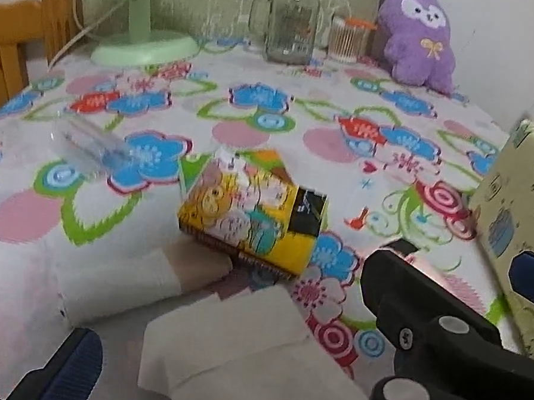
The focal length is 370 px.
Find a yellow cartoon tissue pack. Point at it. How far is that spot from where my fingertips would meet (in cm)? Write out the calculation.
Where the fingertips would meet: pixel (245, 324), depth ≈ 13.1 cm
Yellow cartoon tissue pack: pixel (250, 216), depth ≈ 19.4 cm
Ahead = object depth - fingertip depth = 19.4 - 13.1 = 6.3 cm
Right of the fingertips ≈ 0.3 cm
Down from the fingertips ≈ -4.1 cm
Total distance = √(ahead² + right² + down²) = √(6.3² + 0.3² + (-4.1)²) = 7.5 cm
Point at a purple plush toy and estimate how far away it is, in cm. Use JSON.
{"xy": [419, 36], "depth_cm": 49.2}
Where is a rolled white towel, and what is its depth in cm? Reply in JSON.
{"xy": [123, 281], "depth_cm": 17.5}
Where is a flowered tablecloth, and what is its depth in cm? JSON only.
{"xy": [272, 123], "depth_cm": 35.5}
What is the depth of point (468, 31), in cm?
58.1
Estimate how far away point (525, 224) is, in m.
0.185
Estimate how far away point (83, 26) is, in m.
0.571
